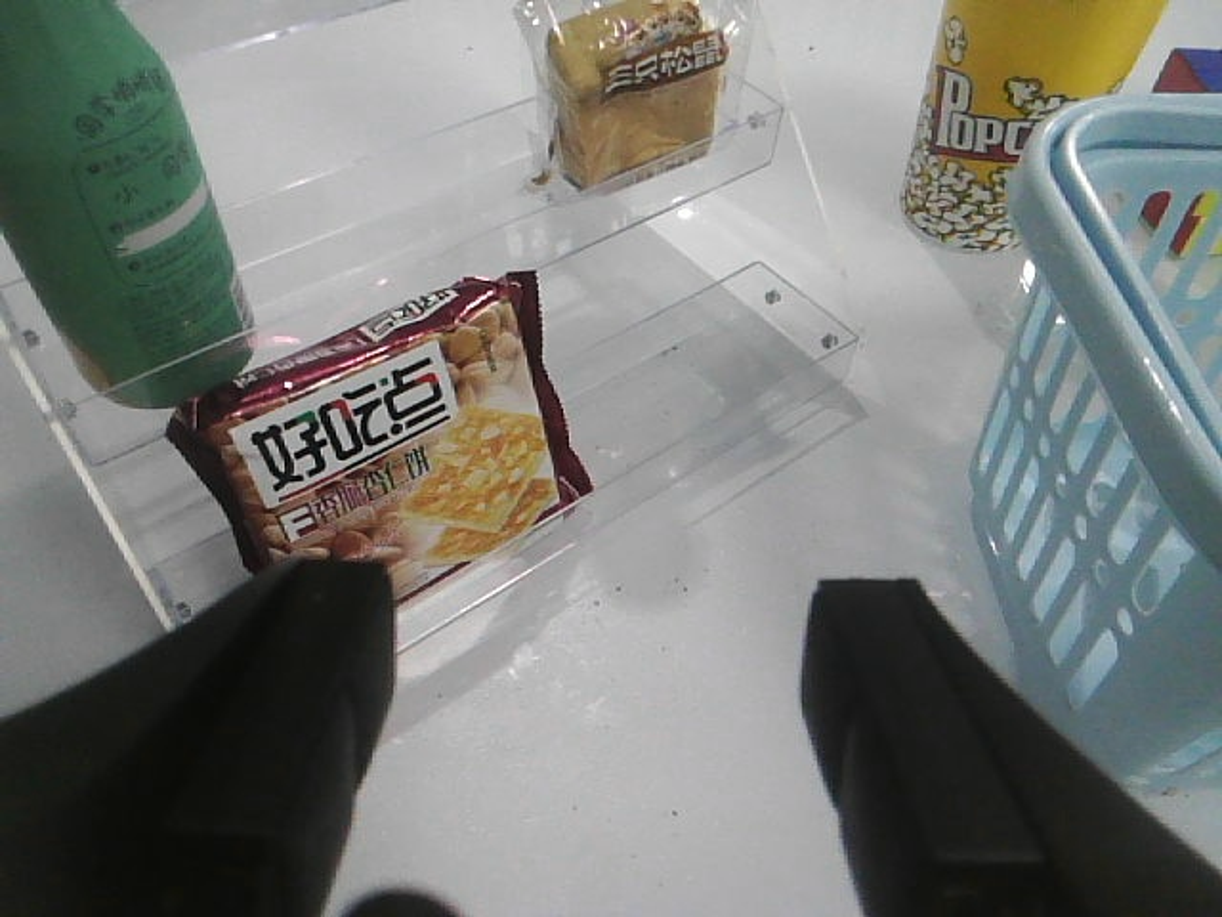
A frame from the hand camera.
[request] If I'm looking through this camera, how far away is the popcorn cup? A rough figure will do.
[reply] 49cm
[request] Could you tell me the width of the dark brown snack packet seen at column 405, row 444? A rough figure will do.
[reply] 14cm
[request] Depth check: which is nearer the camera, the green bottle or the dark brown snack packet seen at column 405, row 444?
[reply] The green bottle
